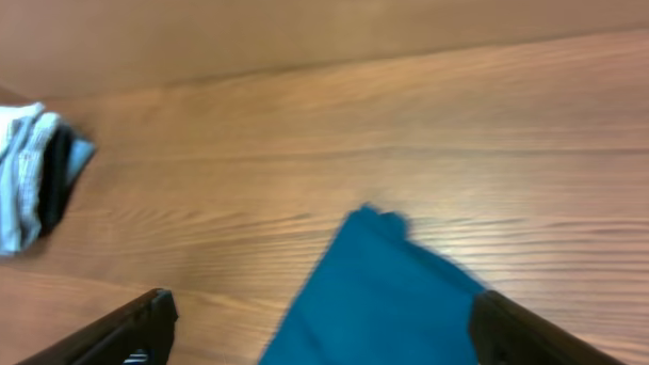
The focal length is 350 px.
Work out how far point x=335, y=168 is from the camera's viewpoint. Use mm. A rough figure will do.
500
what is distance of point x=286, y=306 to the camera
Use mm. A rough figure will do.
449
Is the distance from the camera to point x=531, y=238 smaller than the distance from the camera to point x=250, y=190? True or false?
True.
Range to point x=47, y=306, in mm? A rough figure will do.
571
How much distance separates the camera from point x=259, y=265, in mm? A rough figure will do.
481
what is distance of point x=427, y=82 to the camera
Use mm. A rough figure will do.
504
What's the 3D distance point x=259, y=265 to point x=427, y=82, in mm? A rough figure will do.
356
